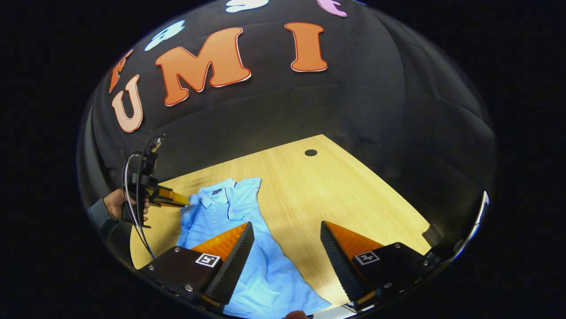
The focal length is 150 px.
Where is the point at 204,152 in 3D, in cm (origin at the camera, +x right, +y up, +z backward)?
(-36.2, 5.5, -57.9)

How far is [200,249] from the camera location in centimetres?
7.6

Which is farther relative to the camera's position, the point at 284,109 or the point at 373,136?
the point at 373,136

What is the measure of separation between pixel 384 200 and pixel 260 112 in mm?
556

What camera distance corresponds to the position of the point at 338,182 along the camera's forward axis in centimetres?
41.4

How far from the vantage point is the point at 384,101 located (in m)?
0.49

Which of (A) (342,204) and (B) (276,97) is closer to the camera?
(A) (342,204)

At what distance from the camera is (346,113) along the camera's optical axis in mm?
601

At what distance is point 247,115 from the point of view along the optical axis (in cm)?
52.5

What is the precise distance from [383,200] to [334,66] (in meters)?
0.59

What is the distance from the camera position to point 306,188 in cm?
42.0

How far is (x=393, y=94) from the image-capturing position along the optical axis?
0.44m

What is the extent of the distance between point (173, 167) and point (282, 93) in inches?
25.80

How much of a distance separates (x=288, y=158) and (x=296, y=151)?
65mm

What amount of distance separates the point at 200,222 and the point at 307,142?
0.58m

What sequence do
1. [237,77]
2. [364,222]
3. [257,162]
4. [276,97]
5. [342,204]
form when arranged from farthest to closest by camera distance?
[257,162] → [276,97] → [237,77] → [342,204] → [364,222]

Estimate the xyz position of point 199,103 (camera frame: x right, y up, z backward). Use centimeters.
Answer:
(-32.0, 25.5, -42.2)

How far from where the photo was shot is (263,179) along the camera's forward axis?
1.614ft

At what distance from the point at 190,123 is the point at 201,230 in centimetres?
45.1

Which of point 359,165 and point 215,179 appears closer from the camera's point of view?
point 359,165

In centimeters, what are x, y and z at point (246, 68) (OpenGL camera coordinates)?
(-13.1, 38.1, -38.6)

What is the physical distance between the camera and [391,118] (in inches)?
20.53

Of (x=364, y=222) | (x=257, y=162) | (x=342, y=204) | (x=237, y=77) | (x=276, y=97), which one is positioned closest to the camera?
(x=364, y=222)
